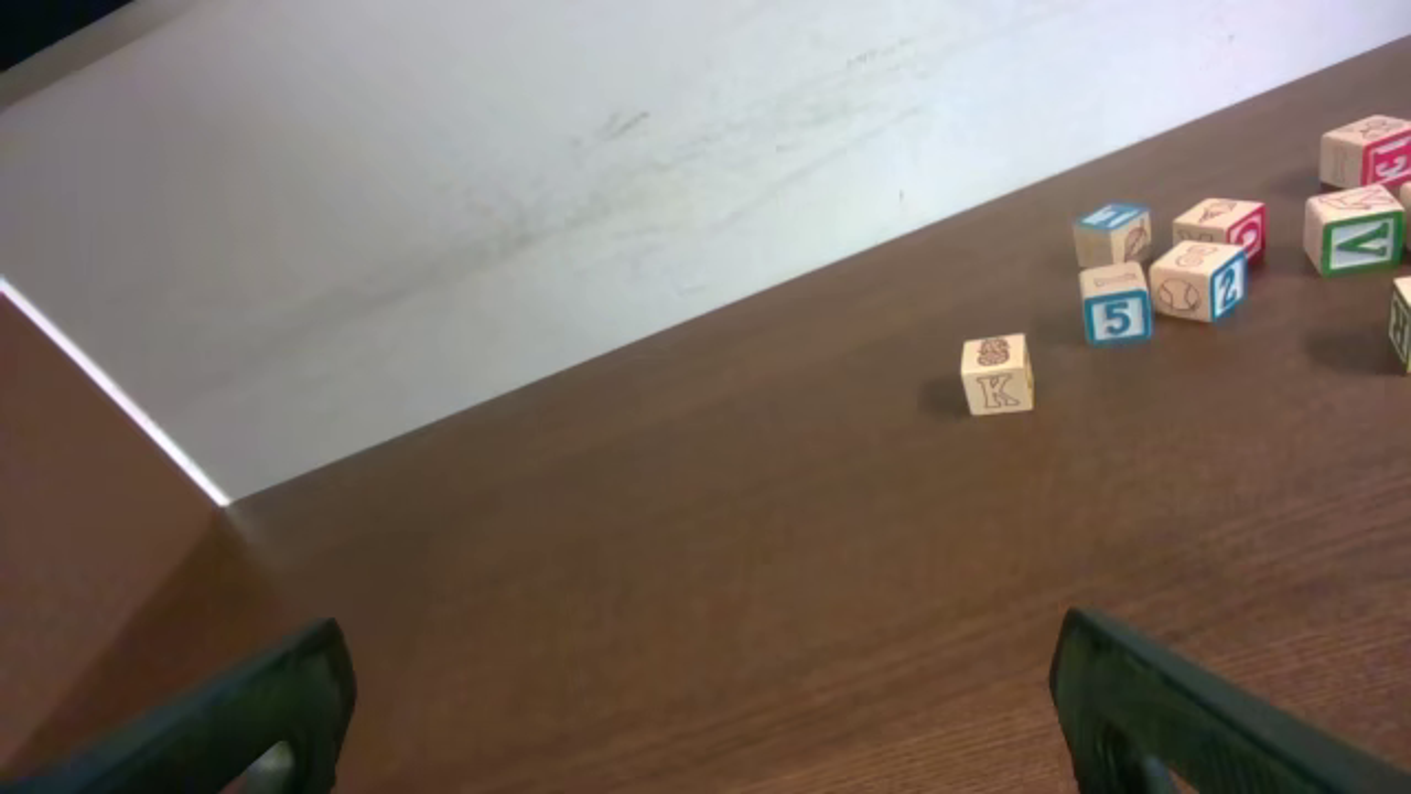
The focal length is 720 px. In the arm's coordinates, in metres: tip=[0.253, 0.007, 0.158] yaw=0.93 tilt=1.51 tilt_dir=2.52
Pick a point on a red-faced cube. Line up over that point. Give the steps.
Red-faced cube: at (1222, 219)
Spot straight below the gripper: below the image
Error right in the image ≈ 0.249 m
Error up in the image ≈ 0.314 m
Image right, in the arm's axes = (cos(yaw), sin(yaw)) = (cos(0.93), sin(0.93)) = (0.598, 0.802)
Image up, in the arm's axes = (-sin(yaw), cos(yaw)) = (-0.802, 0.598)
Move = error right * image right + error up * image up = 0.249 * (0.598, 0.802) + 0.314 * (-0.802, 0.598) = (-0.103, 0.387) m
New position = tip + move = (0.253, 0.007) + (-0.103, 0.387) = (0.150, 0.394) m
Distance to move = sqrt((-0.103)^2 + 0.387^2) = 0.400 m
Lined up before moving (within 0.02 m)? 0.400 >= 0.02, so no
